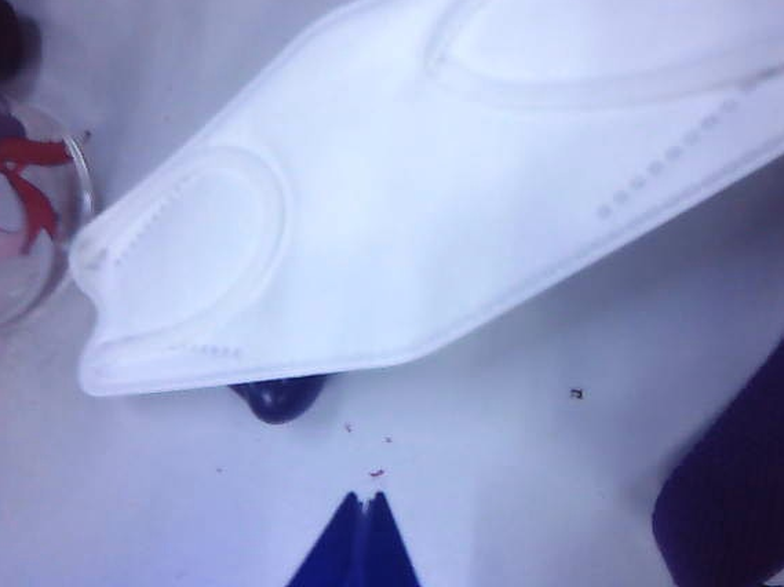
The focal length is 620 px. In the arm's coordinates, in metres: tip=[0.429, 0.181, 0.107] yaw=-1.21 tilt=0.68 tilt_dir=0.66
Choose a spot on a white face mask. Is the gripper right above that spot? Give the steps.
White face mask: pixel (484, 126)
Spot straight below the gripper: (457, 420)
Error right in the image ≈ 0.013 m
Error up in the image ≈ 0.068 m
Image right, in the arm's axes = (cos(yaw), sin(yaw)) = (cos(-1.21), sin(-1.21)) = (0.353, -0.936)
Image up, in the arm's axes = (-sin(yaw), cos(yaw)) = (0.936, 0.353)
Move = error right * image right + error up * image up = 0.013 * (0.353, -0.936) + 0.068 * (0.936, 0.353) = (0.068, 0.012) m
Target = tip + move = (0.429, 0.181) + (0.068, 0.012) = (0.497, 0.193) m
Length of the move = sqrt(0.068^2 + 0.012^2) = 0.069 m
Lined up (within 0.02 m)? 0.069 >= 0.02, so no
